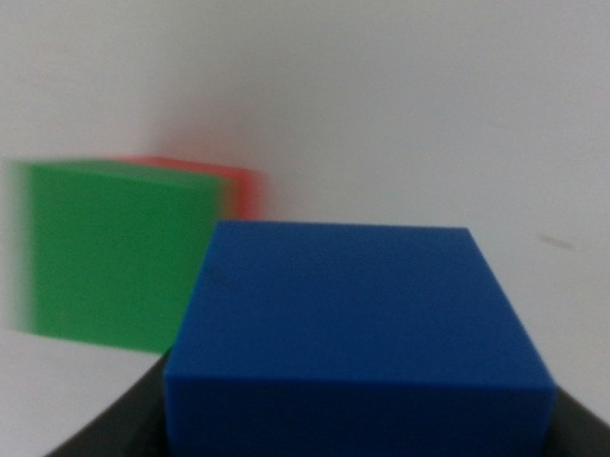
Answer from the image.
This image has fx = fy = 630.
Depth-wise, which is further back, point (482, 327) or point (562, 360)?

point (562, 360)

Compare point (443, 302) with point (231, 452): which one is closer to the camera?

point (231, 452)

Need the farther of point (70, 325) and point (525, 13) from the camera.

point (525, 13)

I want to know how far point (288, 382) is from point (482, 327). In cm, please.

about 3.7 centimeters

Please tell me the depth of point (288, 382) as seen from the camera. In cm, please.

about 8.4 centimeters

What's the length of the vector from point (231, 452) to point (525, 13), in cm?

about 21.3 centimeters

